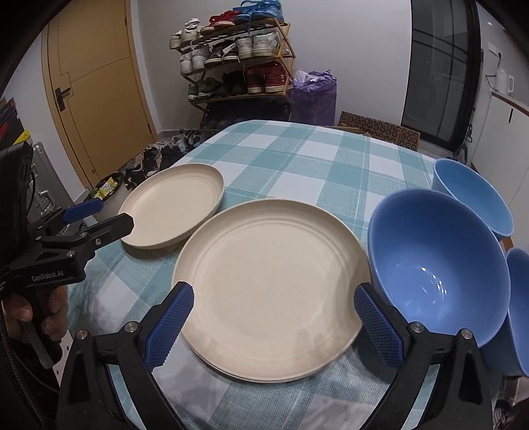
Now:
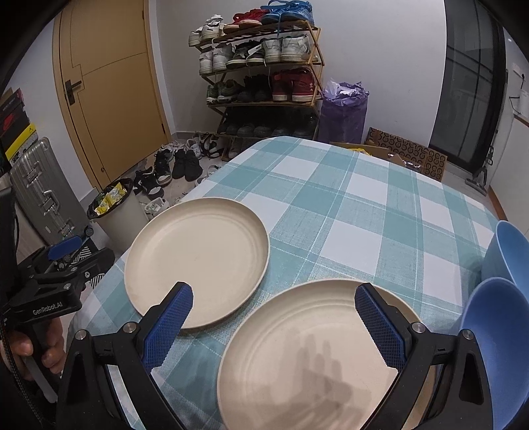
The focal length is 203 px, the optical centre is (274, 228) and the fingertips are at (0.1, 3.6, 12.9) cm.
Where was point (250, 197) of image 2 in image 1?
[217, 164]
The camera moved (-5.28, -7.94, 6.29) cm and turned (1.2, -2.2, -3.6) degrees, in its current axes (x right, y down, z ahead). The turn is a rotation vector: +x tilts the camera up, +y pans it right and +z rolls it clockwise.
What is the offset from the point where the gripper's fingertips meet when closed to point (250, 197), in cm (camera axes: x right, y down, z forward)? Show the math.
In image 1: (217, 164)
Lens distortion: too large to triangulate
Depth by eye ≈ 33.5 cm
Right of the camera = (x - centre x) · depth / focal length = (250 - 274) · 33.5 / 203 = -4.0 cm
Down from the camera = (y - centre y) · depth / focal length = (197 - 228) · 33.5 / 203 = -5.1 cm
Offset = (right, down, depth) - fingertips = (-4.0, -5.1, 33.5) - (0.1, 3.6, 12.9) = (-4.1, -8.7, 20.6) cm
Would closing now pinch that exact spot? no
